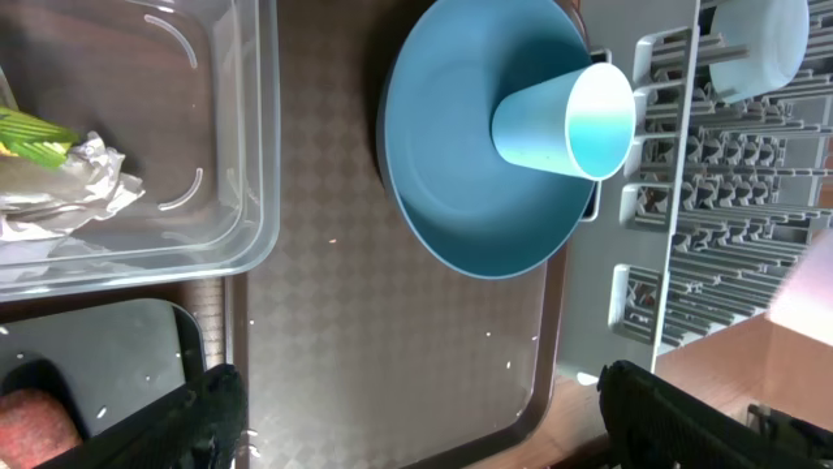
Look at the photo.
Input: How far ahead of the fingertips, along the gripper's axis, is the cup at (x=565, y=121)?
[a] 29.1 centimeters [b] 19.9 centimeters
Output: [b] 19.9 centimeters
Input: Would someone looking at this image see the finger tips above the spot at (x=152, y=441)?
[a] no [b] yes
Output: [b] yes
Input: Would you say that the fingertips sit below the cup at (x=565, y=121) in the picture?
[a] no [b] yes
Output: [b] yes
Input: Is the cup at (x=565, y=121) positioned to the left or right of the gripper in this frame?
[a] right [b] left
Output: [a] right
